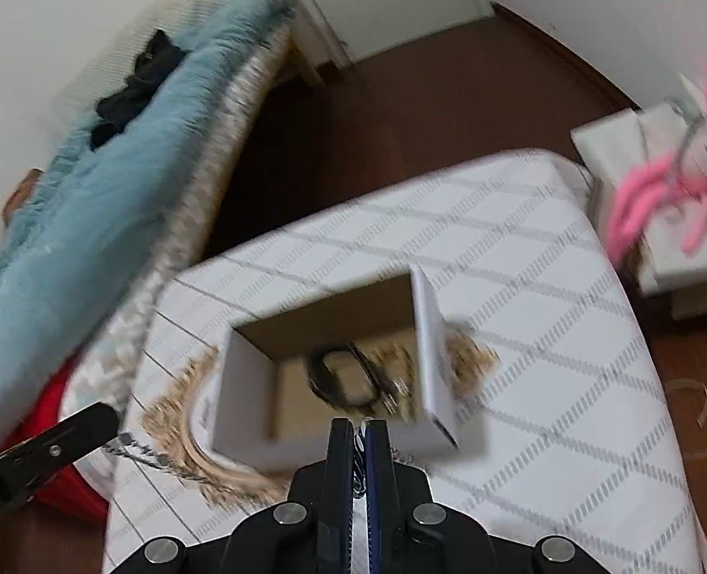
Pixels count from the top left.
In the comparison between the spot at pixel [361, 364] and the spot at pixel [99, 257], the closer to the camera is the spot at pixel [361, 364].
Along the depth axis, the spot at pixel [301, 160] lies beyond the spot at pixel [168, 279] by 93.9 cm.
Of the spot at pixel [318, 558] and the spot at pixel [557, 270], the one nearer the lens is the spot at pixel [318, 558].
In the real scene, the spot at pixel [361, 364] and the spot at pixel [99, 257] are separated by 49.4 cm, point to point.
